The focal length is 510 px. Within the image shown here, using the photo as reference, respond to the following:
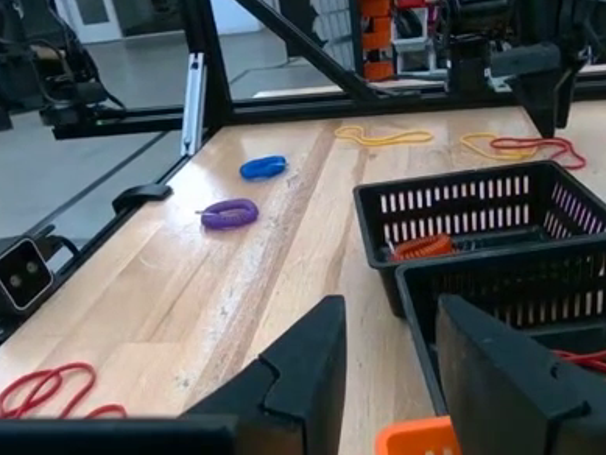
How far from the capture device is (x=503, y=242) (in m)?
0.376

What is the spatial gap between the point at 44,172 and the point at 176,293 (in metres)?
3.342

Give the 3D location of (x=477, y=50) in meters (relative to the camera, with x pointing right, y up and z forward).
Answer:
(0.228, 0.231, 0.641)

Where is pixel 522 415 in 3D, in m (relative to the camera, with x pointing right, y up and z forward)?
(0.029, -0.025, 0.063)

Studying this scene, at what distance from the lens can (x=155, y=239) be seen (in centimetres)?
47.8

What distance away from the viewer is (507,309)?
11.27 inches

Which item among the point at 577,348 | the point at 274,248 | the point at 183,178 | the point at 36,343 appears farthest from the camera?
the point at 183,178

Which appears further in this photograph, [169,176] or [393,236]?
[169,176]

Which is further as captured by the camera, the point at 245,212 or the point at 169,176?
the point at 169,176

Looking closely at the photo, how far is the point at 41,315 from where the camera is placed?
395mm

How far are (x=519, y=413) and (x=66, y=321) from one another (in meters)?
0.378

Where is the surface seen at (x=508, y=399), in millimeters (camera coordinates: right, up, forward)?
(28, -24, 67)

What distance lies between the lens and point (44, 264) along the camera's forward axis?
41.0 centimetres

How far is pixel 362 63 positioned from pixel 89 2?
3.833 meters

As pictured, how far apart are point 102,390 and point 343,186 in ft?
0.972

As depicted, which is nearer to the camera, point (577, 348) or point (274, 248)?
point (577, 348)

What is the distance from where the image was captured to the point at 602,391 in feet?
0.201

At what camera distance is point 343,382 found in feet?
0.299

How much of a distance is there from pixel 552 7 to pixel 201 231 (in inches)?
15.18

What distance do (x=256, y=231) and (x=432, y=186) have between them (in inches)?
6.54

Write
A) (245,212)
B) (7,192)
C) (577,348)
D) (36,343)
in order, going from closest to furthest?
(577,348) < (36,343) < (245,212) < (7,192)

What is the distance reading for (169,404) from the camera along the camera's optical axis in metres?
0.293

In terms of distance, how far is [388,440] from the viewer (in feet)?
0.594
